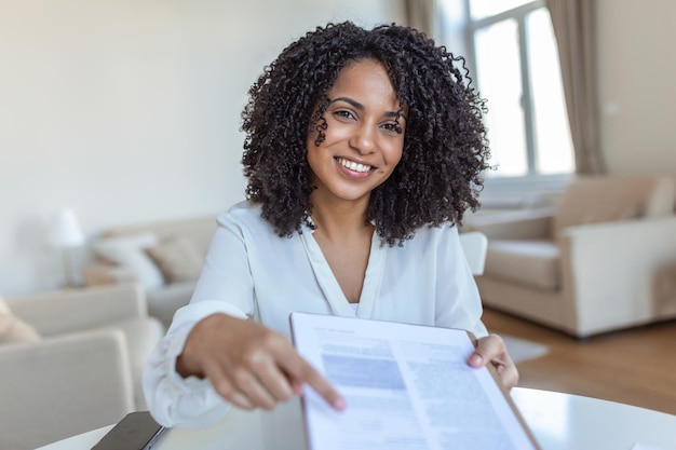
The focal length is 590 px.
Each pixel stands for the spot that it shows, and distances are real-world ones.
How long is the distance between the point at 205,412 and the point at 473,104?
2.58 feet

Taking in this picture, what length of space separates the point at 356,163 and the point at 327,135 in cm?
7

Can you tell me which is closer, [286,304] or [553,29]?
[286,304]

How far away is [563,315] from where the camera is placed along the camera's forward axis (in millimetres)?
3268

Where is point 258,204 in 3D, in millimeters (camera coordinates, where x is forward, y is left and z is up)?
(1177, 158, 41)

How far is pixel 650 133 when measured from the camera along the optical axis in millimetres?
3932

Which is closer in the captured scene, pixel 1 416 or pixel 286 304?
pixel 286 304

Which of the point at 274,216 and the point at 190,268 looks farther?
the point at 190,268

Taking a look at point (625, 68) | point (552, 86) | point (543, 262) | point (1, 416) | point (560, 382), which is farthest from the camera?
point (552, 86)

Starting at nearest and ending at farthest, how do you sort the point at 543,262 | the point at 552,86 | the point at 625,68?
the point at 543,262 < the point at 625,68 < the point at 552,86

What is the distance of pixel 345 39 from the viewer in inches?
42.2

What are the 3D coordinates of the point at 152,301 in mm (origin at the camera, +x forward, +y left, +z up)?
(3547, 1108, -459)

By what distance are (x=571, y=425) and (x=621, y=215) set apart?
2.93 metres

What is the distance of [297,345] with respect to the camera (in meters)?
0.60

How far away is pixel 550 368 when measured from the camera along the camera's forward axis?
2791 millimetres

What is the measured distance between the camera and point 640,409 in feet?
2.89

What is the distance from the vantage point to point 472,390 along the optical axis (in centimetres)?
66

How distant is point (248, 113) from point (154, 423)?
632mm

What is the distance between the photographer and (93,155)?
4.55 m

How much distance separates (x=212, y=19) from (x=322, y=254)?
14.4 ft

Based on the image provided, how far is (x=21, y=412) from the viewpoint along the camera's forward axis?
1.78 meters

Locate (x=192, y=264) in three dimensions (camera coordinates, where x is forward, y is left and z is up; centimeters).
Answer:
(395, 97, -27)

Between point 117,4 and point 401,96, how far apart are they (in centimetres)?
429
